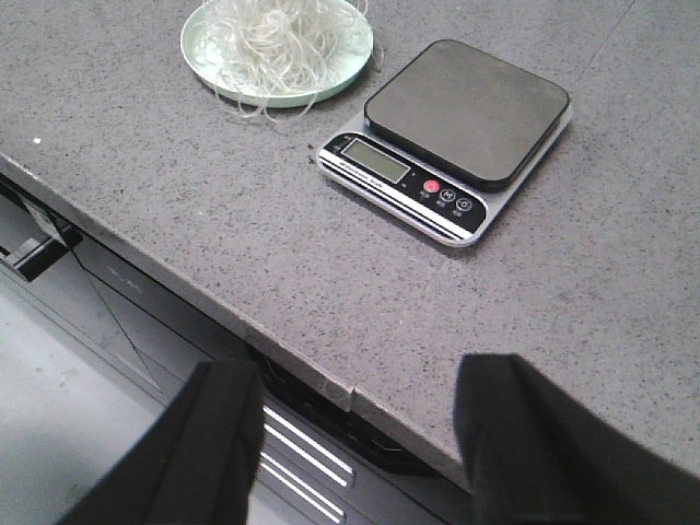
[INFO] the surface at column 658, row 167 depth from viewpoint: 47.1cm
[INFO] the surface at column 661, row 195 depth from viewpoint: 45.2cm
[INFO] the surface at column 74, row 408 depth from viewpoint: 119.6cm
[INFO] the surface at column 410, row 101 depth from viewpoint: 45.2cm
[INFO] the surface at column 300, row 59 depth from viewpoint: 47.7cm
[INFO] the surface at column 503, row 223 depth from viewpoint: 42.5cm
